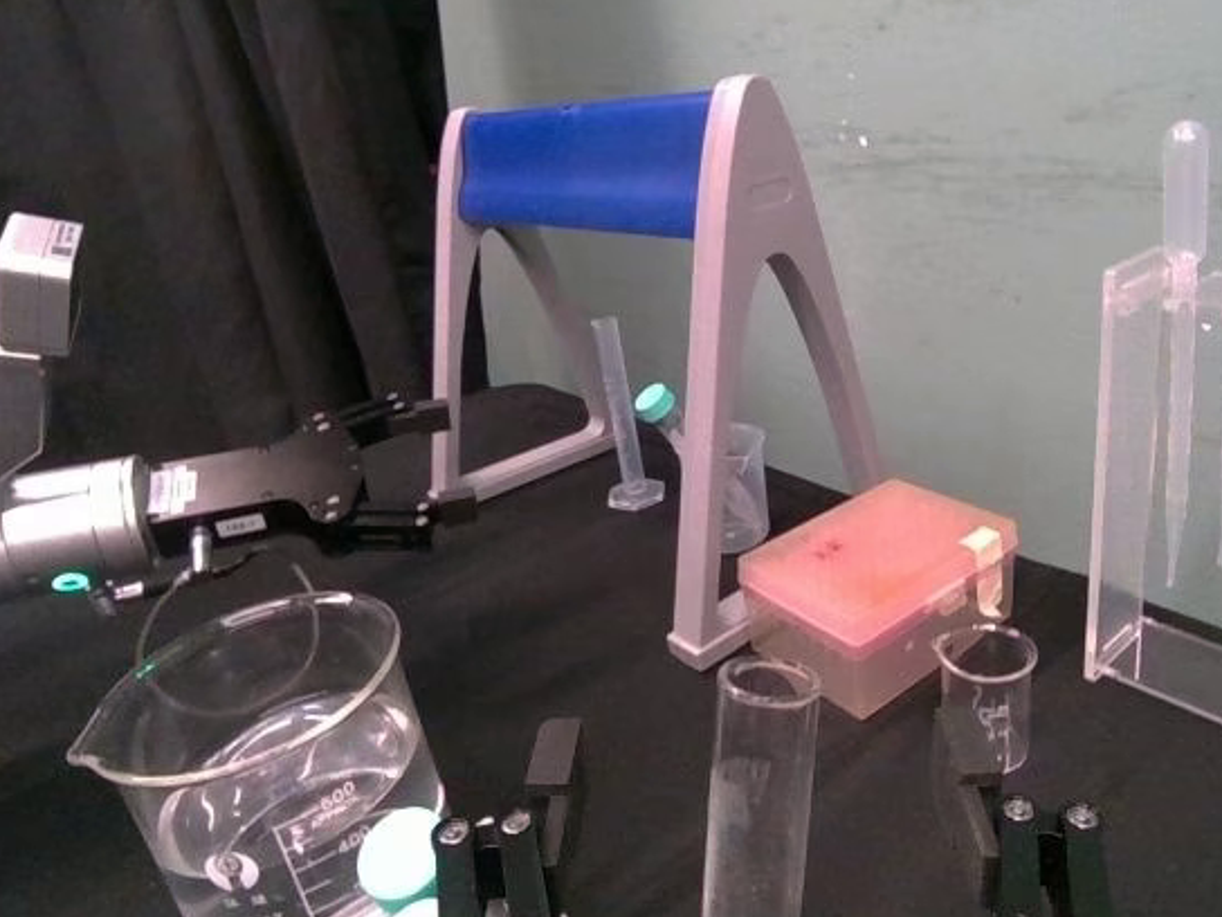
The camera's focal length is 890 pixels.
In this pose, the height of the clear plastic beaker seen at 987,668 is 49 millimeters.
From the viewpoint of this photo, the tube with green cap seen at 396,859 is 194 millimeters away.
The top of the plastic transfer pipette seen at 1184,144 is 235 millimeters above the tabletop.
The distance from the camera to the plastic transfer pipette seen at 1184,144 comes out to 310 millimeters.
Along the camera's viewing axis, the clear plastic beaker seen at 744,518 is 540 millimeters out.
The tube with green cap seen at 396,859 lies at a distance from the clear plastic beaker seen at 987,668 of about 258 millimeters.
